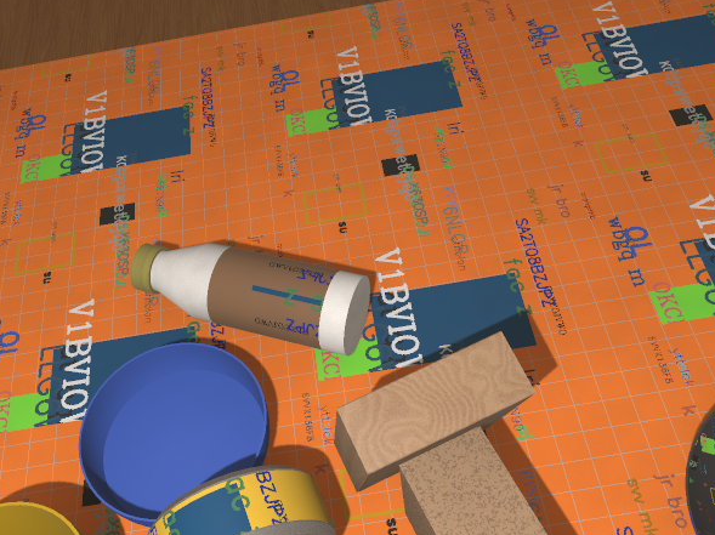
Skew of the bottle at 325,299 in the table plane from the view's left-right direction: 18°
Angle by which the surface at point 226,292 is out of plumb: 51°
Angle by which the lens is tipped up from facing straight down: 35°
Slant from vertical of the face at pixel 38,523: 1°
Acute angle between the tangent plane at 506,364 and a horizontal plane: 17°
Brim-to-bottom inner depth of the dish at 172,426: 24 millimetres
